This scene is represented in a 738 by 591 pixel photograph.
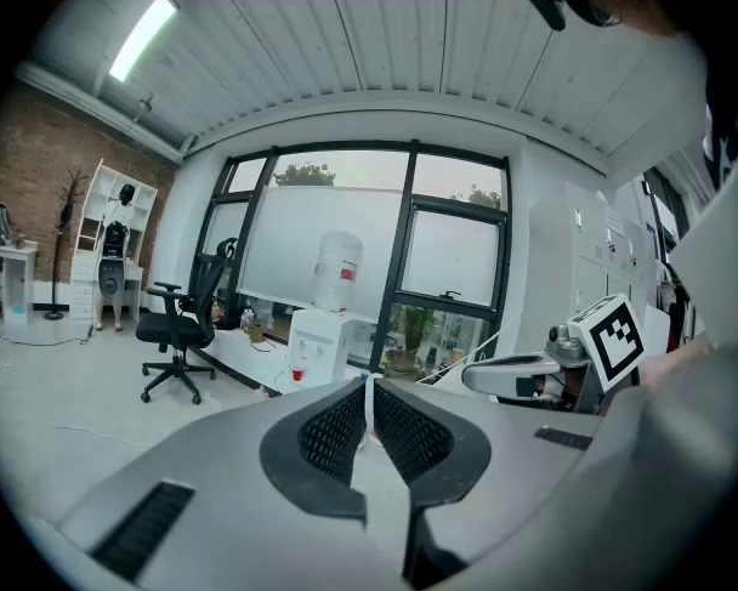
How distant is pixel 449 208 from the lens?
1.403 meters

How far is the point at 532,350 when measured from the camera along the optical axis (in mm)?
910

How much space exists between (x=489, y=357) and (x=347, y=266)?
1.353m

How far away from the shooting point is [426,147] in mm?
1508

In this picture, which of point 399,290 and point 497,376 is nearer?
point 497,376

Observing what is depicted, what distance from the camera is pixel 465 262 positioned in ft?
4.684

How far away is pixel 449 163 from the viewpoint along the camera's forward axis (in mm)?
1481

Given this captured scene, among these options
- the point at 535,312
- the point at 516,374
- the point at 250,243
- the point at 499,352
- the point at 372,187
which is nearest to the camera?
the point at 516,374

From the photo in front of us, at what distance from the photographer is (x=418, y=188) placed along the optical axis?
1512 millimetres

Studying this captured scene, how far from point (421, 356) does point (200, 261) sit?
2960 mm

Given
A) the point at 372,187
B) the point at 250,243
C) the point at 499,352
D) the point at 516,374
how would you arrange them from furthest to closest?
the point at 250,243 → the point at 372,187 → the point at 499,352 → the point at 516,374

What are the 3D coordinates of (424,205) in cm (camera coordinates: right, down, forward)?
(47.7, -77.5, 145.5)

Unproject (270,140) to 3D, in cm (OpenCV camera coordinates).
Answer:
(-121.2, -191.6, 168.4)

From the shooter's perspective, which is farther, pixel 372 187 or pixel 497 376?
pixel 372 187

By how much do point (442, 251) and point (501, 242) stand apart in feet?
1.761

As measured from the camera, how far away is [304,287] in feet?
5.545

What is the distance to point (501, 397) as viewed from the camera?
159mm

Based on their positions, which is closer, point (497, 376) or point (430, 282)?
point (497, 376)

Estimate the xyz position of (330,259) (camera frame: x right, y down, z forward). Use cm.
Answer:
(-21.4, -20.5, 100.3)

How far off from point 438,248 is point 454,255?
147 millimetres

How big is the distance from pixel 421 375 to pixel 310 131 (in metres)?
2.662

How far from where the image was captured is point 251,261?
1.828 metres

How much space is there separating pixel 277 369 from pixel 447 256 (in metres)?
1.678
